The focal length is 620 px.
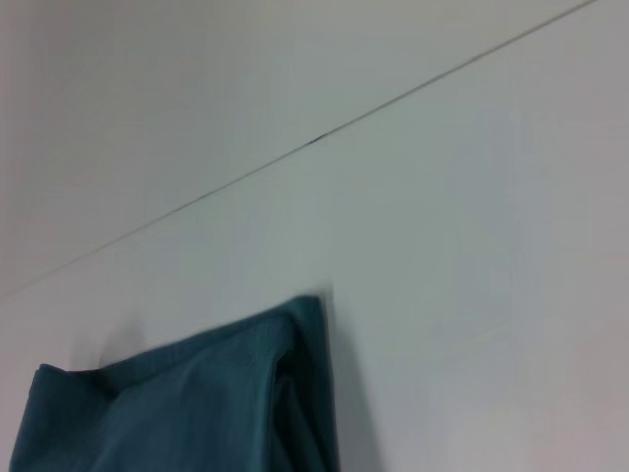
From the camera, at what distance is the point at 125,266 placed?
50.4cm

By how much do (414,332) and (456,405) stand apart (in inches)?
1.66

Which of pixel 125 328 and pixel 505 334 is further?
pixel 125 328

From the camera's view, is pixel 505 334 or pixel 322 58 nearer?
pixel 505 334

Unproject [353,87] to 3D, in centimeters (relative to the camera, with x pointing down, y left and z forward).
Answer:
(-9.6, -2.5, 40.3)

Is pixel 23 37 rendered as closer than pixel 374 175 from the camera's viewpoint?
No

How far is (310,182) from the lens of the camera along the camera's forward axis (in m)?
0.399

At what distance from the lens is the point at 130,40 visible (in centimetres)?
62.9

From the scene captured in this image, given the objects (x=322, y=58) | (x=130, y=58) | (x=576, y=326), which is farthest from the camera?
(x=130, y=58)

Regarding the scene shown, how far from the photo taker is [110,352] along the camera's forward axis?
1.573 feet

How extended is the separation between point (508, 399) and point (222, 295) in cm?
20.7

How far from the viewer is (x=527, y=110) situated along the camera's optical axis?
1.037ft

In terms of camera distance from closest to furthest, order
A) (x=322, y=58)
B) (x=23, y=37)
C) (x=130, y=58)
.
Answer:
(x=322, y=58), (x=130, y=58), (x=23, y=37)

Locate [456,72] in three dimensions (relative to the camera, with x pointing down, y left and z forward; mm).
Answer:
(-92, -80, 353)

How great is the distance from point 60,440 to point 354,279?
23.3 centimetres

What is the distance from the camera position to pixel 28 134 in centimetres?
71.5

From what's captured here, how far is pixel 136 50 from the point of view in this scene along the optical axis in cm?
61.4

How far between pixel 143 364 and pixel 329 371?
15.2cm

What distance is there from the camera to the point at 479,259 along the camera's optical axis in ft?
1.005

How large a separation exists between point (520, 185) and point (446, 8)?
13.2cm

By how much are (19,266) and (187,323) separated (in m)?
0.284

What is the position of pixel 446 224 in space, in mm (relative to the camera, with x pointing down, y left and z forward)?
(-6, -69, 324)

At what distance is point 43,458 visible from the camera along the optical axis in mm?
418
